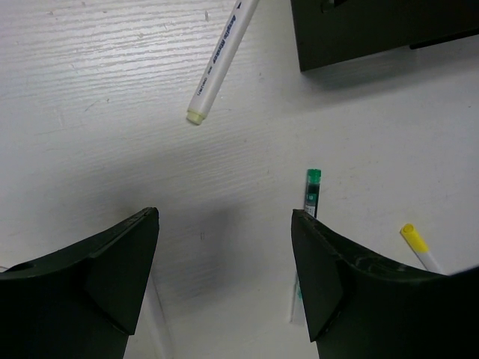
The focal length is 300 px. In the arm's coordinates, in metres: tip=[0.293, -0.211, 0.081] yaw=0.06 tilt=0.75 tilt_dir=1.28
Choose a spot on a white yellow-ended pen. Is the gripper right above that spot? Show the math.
White yellow-ended pen: pixel (220, 55)
Going straight down, the gripper lands at: (198, 188)
Offset right in the picture ≈ 0.015 m
Offset up in the picture ≈ 0.091 m
Picture right, in the arm's axes = (cos(yaw), sin(yaw)) = (cos(0.06), sin(0.06)) = (0.998, 0.060)
Picture up, in the arm's axes = (-sin(yaw), cos(yaw)) = (-0.060, 0.998)
Move = offset right * picture right + offset up * picture up = 0.015 * (0.998, 0.060) + 0.091 * (-0.060, 0.998) = (0.010, 0.092) m
New position = tip + move = (0.293, -0.211) + (0.010, 0.092) = (0.303, -0.119) m
Distance to move = sqrt(0.010^2 + 0.092^2) = 0.093 m
Lined up (within 0.02 m)? 0.093 >= 0.02, so no
